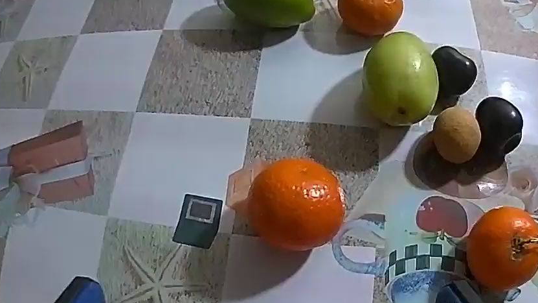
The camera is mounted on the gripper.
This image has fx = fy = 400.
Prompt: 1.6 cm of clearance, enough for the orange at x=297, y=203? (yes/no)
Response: no

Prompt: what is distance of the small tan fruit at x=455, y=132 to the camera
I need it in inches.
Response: roughly 6.7 in

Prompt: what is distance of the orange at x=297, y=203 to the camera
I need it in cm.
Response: roughly 15.3 cm

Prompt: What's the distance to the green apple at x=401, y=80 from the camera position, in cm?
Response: roughly 16.8 cm

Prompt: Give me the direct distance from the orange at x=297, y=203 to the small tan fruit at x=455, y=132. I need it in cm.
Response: roughly 8.3 cm

